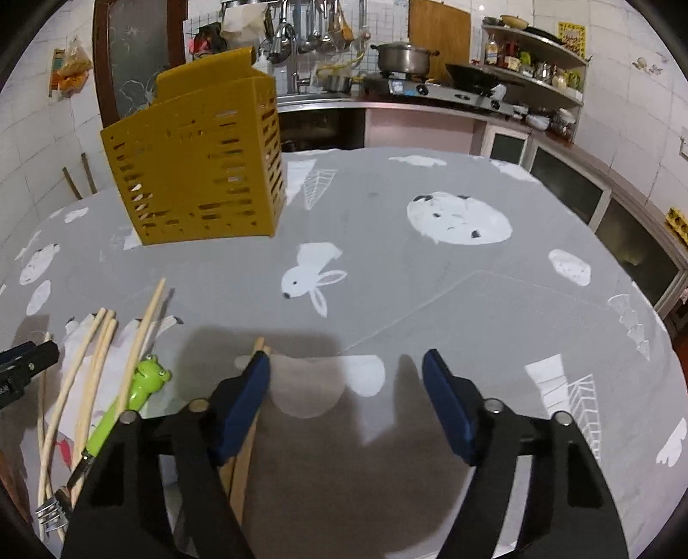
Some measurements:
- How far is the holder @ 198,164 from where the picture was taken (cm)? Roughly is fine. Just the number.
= 16
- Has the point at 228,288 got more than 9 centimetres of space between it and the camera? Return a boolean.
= True
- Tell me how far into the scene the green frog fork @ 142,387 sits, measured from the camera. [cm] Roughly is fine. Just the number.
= 11
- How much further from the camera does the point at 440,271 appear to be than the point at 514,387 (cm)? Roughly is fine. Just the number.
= 6
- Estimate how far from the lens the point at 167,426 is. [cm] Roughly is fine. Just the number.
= 6
